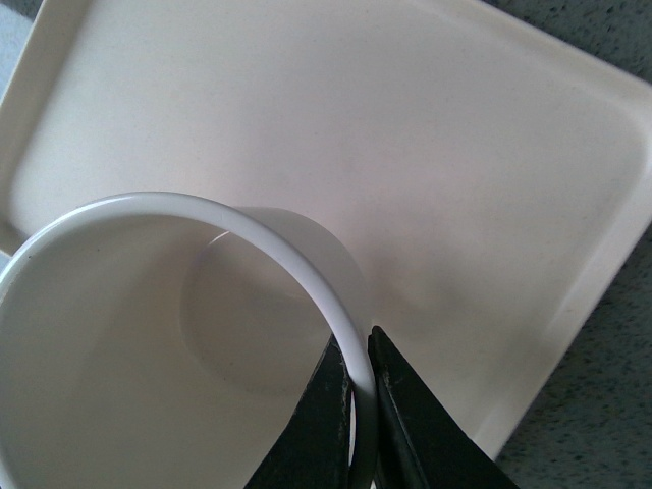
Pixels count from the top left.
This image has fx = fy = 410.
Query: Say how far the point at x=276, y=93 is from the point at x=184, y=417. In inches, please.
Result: Roughly 6.0 inches
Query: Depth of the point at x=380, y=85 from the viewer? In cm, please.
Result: Roughly 19.6 centimetres
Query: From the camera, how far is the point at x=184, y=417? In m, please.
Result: Roughly 0.145 metres
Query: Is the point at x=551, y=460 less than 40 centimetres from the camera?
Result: Yep
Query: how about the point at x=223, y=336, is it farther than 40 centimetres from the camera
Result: Nope
